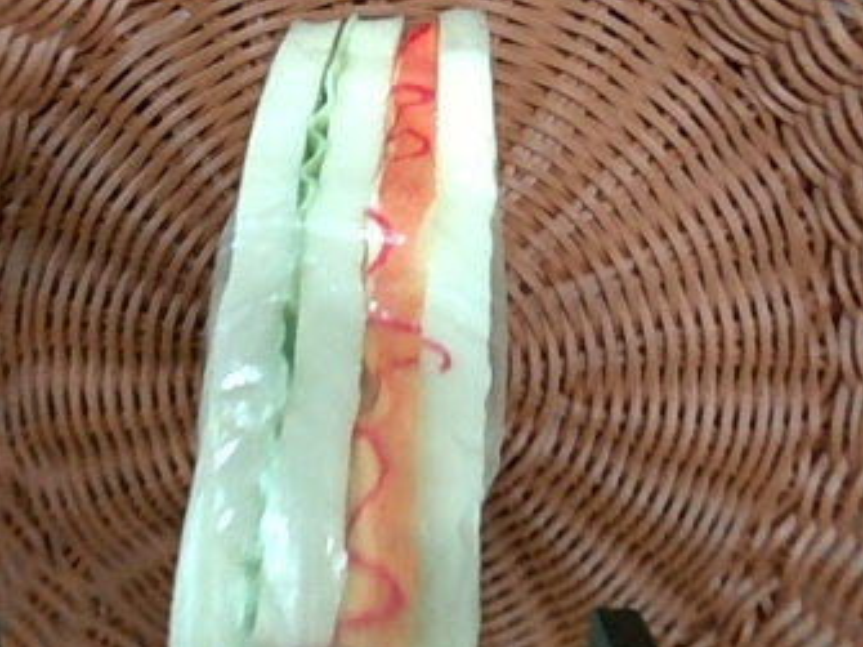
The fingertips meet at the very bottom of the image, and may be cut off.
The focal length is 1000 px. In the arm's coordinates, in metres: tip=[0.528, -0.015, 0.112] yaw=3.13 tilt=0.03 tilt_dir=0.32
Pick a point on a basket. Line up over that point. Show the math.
Basket: at (799, 277)
Spot straight below the gripper: (301, 624)
Gap right in the image ~ 0.118 m
Gap up in the image ~ 0.041 m
Image right, in the arm's axes = (cos(yaw), sin(yaw)) = (cos(3.13), sin(3.13)) = (-1.000, 0.012)
Image up, in the arm's axes = (-sin(yaw), cos(yaw)) = (-0.012, -1.000)
Move = gap right * image right + gap up * image up = 0.118 * (-1.000, 0.012) + 0.041 * (-0.012, -1.000) = (-0.118, -0.040) m
Target = tip + move = (0.528, -0.015) + (-0.118, -0.040) = (0.410, -0.055) m
Length of the move = sqrt((-0.118)**2 + (-0.040)**2) = 0.125 m
Lined up already (within 0.02 m)? 0.125 >= 0.02, so no
